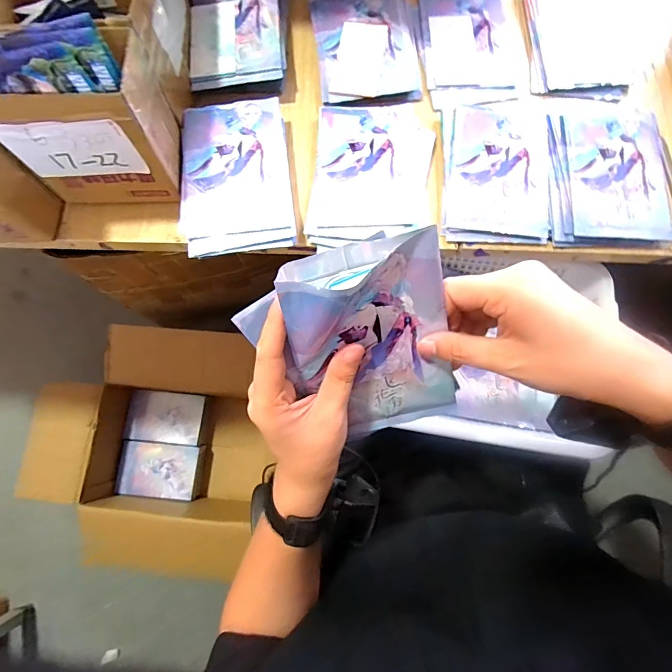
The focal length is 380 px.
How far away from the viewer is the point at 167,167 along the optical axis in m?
0.434

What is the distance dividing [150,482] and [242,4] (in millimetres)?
1062

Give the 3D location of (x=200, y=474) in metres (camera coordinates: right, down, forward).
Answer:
(-0.377, 0.387, 1.063)

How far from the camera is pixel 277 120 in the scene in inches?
18.81

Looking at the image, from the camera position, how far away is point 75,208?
1.547ft

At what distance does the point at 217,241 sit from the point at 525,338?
1.126 ft

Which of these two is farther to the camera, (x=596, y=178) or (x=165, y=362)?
(x=165, y=362)

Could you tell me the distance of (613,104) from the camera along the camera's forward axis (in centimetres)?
49.6

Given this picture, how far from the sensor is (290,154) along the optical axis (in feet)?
1.625

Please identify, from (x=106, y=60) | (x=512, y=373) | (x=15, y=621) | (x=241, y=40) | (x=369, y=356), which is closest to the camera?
(x=512, y=373)

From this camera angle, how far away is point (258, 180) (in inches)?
17.65

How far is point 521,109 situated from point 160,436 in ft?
3.541

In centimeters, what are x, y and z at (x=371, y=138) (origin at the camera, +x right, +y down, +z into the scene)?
(4.5, -25.0, 48.2)

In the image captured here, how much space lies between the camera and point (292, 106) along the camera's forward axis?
51.5 centimetres

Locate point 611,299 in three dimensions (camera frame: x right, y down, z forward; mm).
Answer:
(363, -49, 502)

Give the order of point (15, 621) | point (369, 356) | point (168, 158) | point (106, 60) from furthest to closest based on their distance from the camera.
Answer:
point (15, 621) > point (168, 158) > point (106, 60) > point (369, 356)

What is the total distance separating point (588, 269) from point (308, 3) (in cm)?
54.3

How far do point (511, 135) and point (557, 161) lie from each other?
0.212 feet

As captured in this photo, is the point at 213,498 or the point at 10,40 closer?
the point at 10,40

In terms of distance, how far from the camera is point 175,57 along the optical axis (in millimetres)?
451

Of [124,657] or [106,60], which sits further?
[124,657]

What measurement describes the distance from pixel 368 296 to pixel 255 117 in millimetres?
338

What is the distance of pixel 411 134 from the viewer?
1.600 ft
